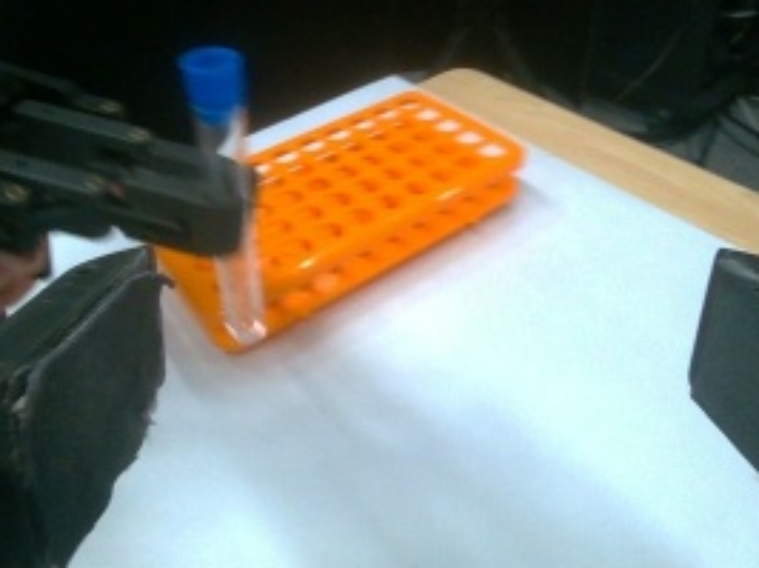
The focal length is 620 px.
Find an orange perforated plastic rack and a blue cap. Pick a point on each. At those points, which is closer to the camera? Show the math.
Orange perforated plastic rack: at (389, 178), depth ≈ 41.3 cm
Blue cap: at (212, 64), depth ≈ 18.3 cm
Depths: 18.3 < 41.3
Answer: blue cap
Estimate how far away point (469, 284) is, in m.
0.394
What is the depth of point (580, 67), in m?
1.525
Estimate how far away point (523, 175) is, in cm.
47.9
